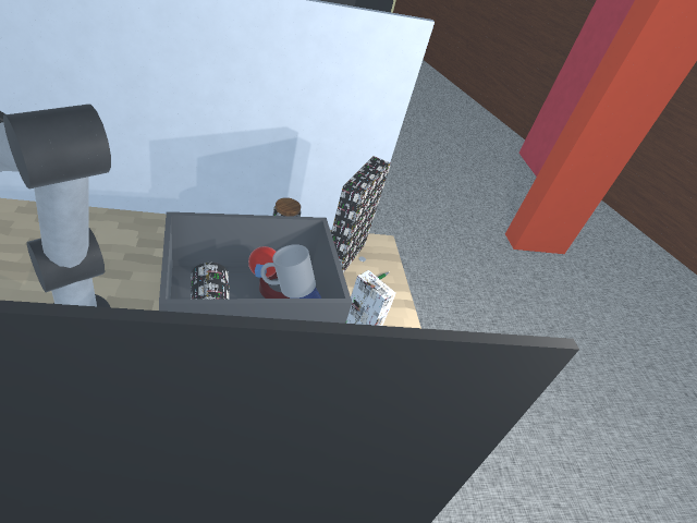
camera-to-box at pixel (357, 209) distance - 120 centimeters
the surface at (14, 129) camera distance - 60 centimeters
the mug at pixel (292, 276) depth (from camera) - 108 centimeters
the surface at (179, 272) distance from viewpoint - 123 centimeters
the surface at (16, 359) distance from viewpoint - 62 centimeters
